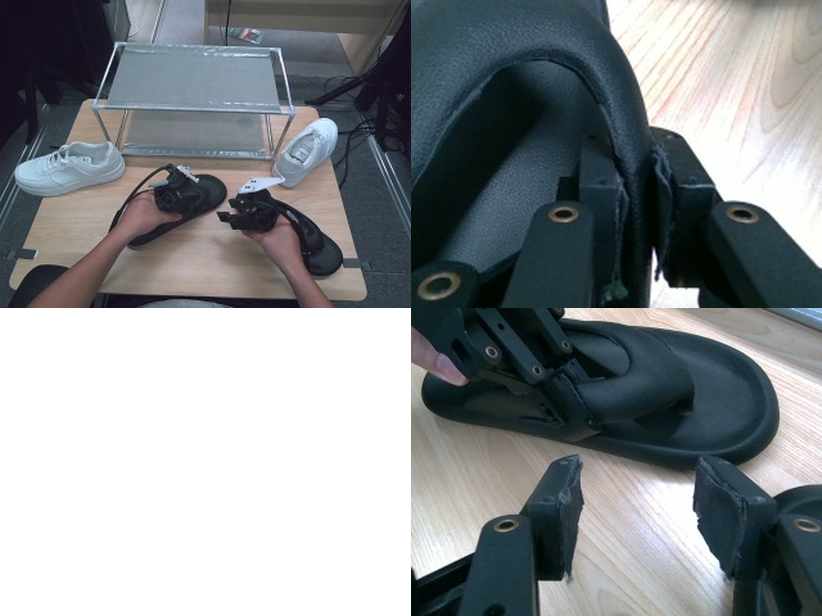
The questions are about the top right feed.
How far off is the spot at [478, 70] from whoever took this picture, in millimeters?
~64 millimeters
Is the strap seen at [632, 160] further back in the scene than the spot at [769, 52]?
no
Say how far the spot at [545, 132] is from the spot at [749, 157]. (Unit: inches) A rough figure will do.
~4 inches
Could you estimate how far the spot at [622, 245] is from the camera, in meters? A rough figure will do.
~0.08 meters
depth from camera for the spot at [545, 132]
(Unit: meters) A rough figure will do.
~0.11 meters
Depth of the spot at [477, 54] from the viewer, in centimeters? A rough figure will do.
~6 centimeters
